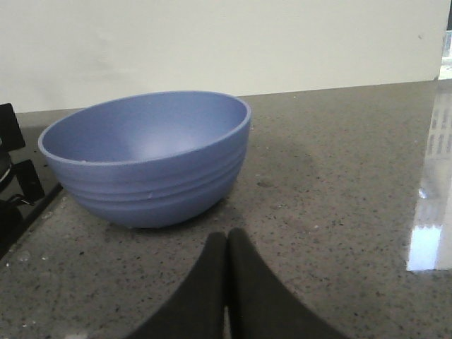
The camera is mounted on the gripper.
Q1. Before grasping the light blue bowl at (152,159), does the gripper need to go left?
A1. yes

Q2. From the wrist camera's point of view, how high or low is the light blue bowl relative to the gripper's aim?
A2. up by 0.7 centimeters

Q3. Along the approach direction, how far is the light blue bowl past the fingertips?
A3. 7.7 centimeters

